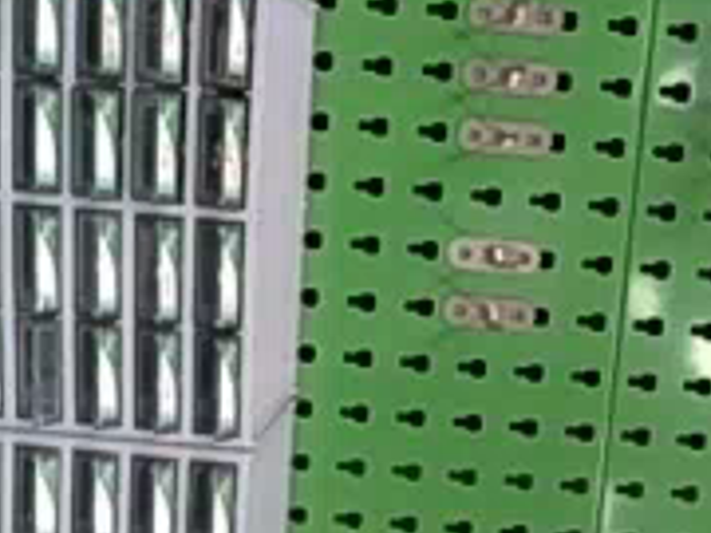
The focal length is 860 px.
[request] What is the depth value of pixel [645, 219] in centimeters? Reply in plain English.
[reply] 70.3cm from the camera.
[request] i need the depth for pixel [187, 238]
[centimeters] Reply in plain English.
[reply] 60.2cm or so.
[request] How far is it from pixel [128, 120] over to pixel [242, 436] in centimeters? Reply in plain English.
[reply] 22.8cm or so.
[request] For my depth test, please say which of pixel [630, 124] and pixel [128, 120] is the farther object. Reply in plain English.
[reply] Pixel [630, 124] is more distant.
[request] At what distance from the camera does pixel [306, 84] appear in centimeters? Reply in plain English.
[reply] The camera is 71.4cm from pixel [306, 84].
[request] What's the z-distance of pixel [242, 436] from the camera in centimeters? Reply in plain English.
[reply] It's 61.8cm away.
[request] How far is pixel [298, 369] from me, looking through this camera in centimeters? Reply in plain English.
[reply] Depth: 76.7cm.
